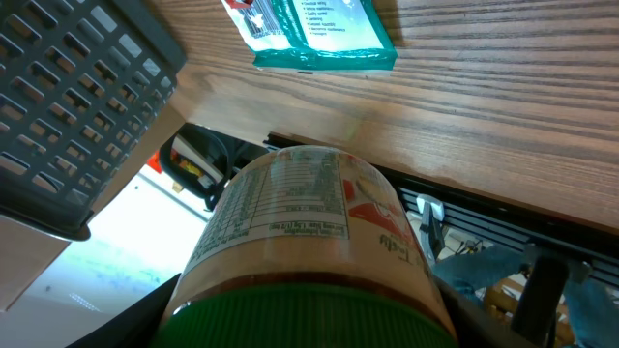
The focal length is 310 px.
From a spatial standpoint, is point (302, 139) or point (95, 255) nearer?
point (302, 139)

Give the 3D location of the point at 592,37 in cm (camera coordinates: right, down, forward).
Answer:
(13.0, -6.2, 14.1)

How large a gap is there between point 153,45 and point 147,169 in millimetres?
2290

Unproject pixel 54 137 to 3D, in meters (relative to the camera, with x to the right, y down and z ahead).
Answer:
(-0.275, -0.039, 0.339)

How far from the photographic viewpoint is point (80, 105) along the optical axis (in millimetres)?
352

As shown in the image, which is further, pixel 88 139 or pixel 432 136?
pixel 88 139

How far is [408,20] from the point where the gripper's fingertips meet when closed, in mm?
171

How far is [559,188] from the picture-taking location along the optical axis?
23.2cm

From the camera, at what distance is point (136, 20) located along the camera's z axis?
1.242 feet

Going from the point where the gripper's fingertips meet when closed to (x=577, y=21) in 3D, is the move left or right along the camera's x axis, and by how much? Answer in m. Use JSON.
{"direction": "right", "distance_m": 0.122}

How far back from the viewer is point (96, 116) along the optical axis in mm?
367

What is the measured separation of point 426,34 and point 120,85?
35.7cm

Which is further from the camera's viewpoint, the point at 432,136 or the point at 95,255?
the point at 95,255

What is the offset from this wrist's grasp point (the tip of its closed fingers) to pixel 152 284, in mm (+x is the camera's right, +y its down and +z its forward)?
(-1317, 918, 2571)

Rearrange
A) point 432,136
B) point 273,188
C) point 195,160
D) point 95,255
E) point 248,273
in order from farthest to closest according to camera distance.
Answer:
1. point 95,255
2. point 195,160
3. point 432,136
4. point 273,188
5. point 248,273

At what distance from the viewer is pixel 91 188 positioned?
380mm

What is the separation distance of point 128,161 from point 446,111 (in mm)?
739

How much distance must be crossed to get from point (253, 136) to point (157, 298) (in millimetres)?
531

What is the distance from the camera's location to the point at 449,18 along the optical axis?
0.17 m

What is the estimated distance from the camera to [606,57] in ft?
0.47

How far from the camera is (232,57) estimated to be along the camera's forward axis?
369 millimetres

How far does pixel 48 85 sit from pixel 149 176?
7.679 feet

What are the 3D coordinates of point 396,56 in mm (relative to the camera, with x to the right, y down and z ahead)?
(60, -78, 208)

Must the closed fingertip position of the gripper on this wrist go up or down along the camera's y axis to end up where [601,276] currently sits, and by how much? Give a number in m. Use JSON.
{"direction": "down", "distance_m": 0.050}

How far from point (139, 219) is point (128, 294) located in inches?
25.33

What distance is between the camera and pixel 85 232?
395 mm

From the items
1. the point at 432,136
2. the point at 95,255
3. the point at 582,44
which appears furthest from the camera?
the point at 95,255
